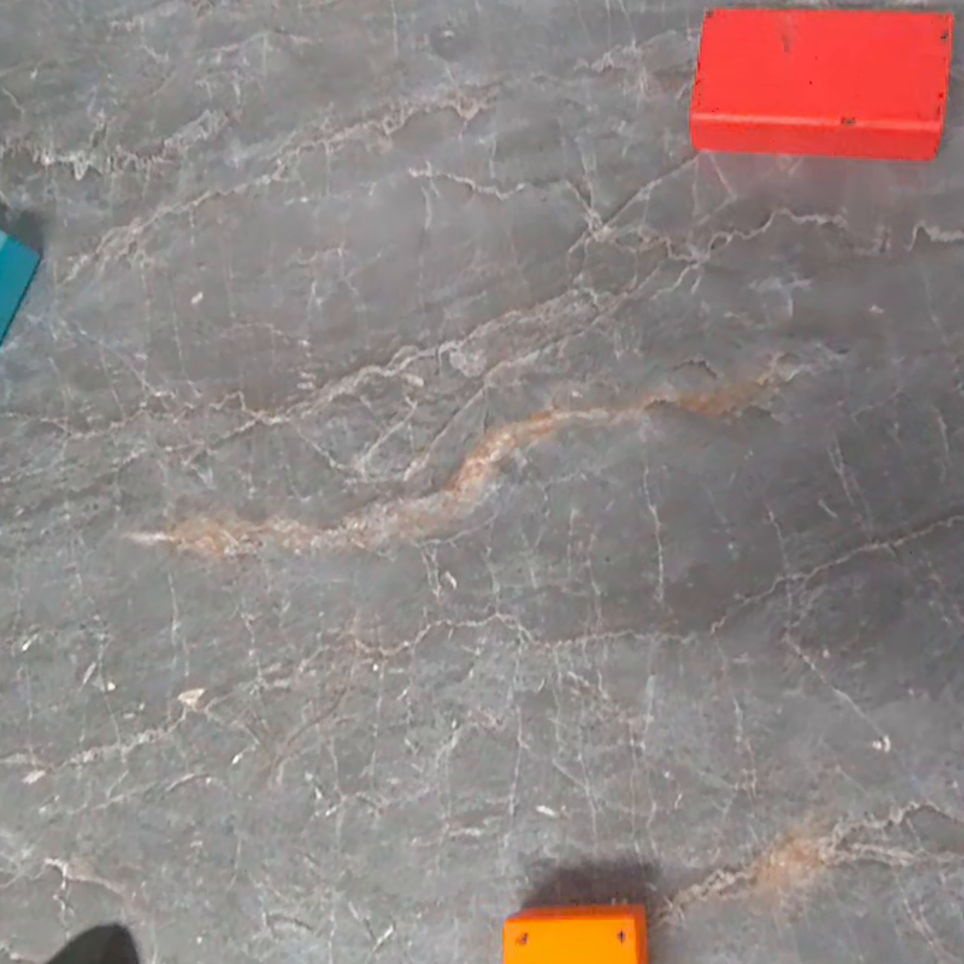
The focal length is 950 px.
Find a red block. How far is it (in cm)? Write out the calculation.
Position in the image: (813, 81)
Opposite edges: (696, 78), (948, 87)
Span in the image = sqrt((948 - 696)^2 + (87 - 78)^2) = 252 px
Actual span ≈ 6.0 cm
Distance from the camera = focal length * actual span / span in the image = 950 * 6.0 / 252 = 22.6 cm
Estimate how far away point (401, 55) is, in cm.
27.9
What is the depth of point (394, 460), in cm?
24.9
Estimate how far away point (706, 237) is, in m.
0.245
